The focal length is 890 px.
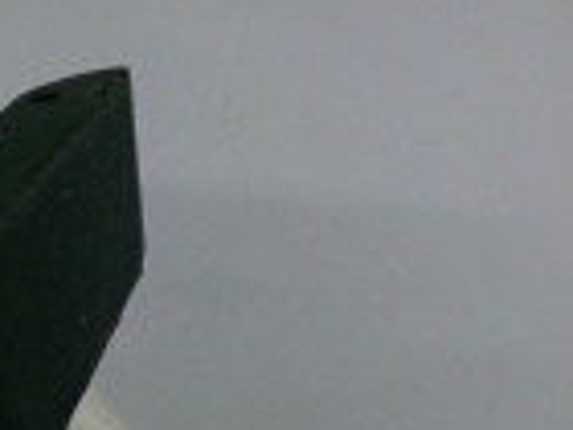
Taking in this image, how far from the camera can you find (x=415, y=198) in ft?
0.716

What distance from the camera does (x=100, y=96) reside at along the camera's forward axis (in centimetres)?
9.6

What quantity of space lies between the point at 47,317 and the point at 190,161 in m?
0.119

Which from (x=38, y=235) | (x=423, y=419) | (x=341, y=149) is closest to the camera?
(x=38, y=235)

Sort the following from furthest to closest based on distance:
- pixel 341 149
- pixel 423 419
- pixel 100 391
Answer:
pixel 341 149
pixel 423 419
pixel 100 391

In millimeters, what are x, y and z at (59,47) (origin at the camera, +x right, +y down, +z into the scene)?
(-50, -38, 203)

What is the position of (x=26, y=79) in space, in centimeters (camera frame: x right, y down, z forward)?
(-5.5, -2.9, 19.6)

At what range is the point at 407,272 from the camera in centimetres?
20.8

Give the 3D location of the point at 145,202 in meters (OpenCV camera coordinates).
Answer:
(-0.029, -0.003, 0.193)

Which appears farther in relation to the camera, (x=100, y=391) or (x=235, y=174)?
(x=235, y=174)

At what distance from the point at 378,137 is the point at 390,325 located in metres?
0.050

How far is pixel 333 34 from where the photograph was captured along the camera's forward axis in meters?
0.234

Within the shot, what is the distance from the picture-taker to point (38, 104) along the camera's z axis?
3.73 inches

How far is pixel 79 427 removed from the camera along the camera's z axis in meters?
0.152

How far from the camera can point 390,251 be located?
208mm

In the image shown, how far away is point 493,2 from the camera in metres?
0.264

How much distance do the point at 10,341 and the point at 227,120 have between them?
0.450 ft

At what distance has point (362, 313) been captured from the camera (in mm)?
199

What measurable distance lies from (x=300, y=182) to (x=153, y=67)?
0.142ft

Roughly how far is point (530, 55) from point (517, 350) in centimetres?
9.6

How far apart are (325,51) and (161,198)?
0.064m

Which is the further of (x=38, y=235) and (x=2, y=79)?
(x=2, y=79)
